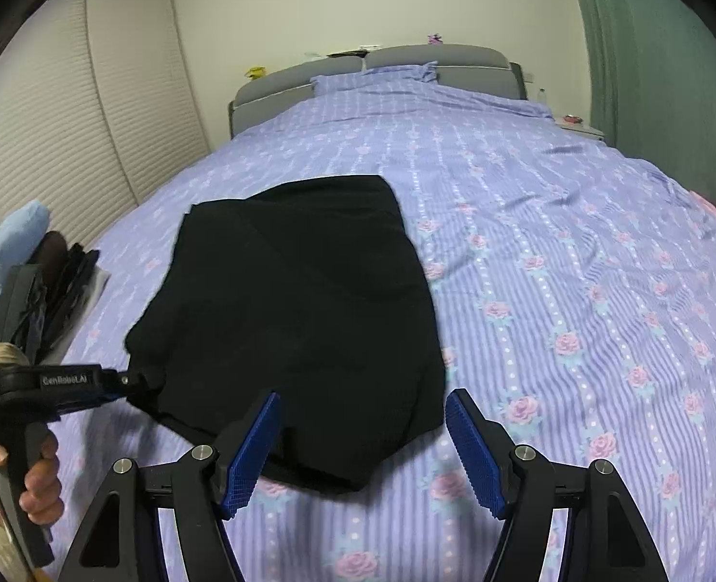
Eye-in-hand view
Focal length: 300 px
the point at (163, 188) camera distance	0.92 m
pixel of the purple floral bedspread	(551, 269)
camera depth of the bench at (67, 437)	Not in view
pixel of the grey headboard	(358, 67)
